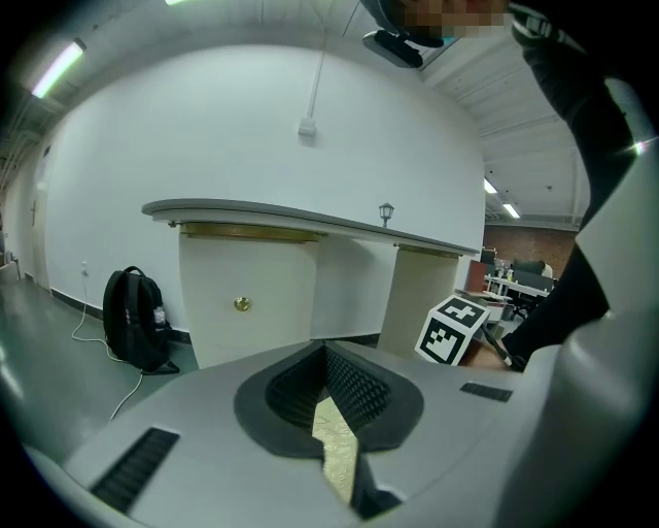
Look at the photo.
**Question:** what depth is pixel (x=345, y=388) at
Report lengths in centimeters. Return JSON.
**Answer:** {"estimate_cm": 7.7}

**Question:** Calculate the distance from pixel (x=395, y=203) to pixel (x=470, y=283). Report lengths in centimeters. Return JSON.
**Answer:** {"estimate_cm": 120.5}

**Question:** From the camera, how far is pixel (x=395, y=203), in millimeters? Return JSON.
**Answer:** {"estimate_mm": 906}

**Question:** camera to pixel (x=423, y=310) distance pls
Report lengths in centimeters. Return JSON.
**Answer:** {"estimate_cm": 55.6}

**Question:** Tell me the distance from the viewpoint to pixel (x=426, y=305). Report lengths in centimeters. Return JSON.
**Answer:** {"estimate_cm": 54.8}

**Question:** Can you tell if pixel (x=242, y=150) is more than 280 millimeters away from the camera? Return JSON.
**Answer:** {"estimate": true}

